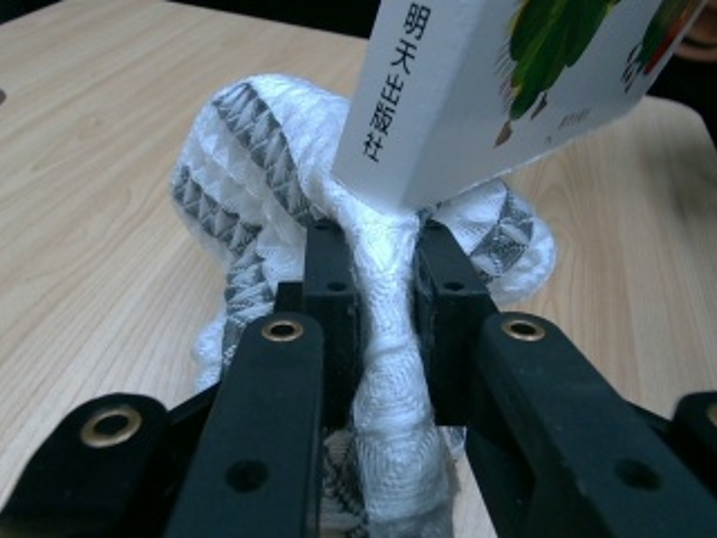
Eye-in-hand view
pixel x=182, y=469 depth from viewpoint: 6.5 cm.
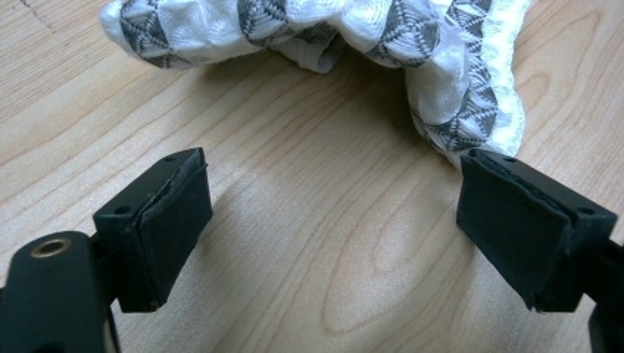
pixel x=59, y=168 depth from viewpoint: 10.8 cm.
